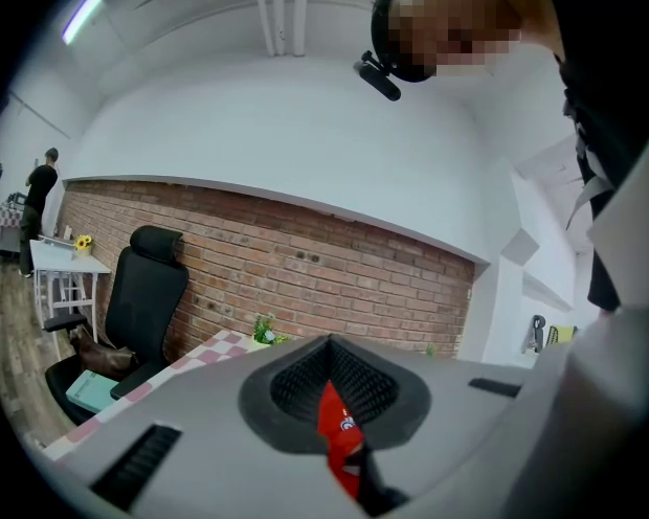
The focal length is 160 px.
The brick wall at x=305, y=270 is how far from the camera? 745 mm
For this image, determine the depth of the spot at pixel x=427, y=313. 790 mm
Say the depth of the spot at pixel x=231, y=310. 692 mm
